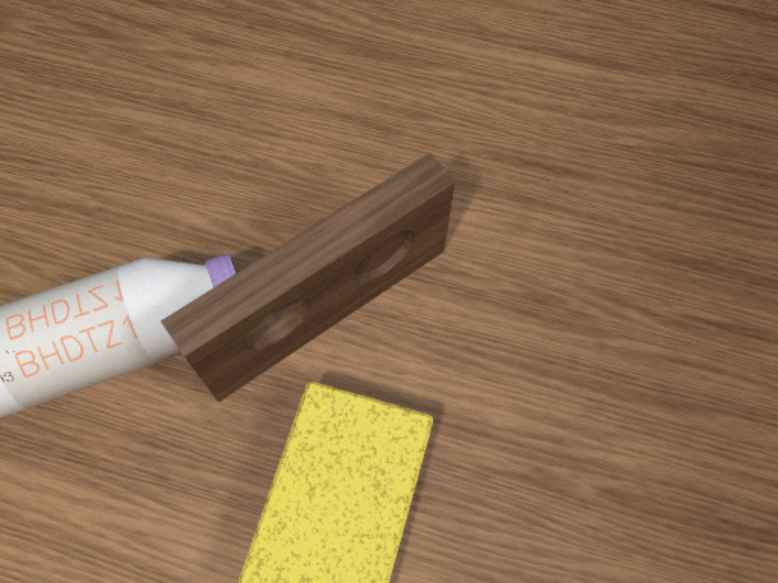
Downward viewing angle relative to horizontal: 67°
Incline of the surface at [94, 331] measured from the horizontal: 28°
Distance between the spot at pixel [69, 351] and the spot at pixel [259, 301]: 9.9 cm
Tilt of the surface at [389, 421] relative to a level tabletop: 0°
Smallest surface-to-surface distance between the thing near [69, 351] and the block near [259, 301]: 0.6 cm
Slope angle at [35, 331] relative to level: 8°
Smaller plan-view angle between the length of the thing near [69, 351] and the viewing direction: 68°
